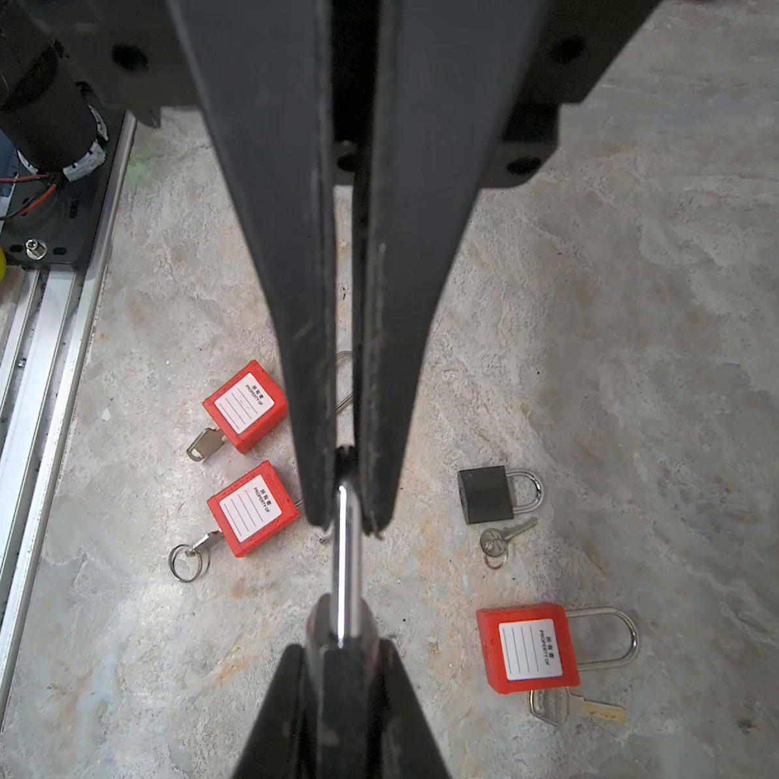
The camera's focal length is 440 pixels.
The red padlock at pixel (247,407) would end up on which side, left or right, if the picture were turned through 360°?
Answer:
left
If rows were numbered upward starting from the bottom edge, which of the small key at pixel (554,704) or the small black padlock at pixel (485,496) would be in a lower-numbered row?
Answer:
the small key
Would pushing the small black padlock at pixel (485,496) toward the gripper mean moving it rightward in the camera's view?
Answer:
no
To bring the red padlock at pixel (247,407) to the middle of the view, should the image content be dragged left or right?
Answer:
right
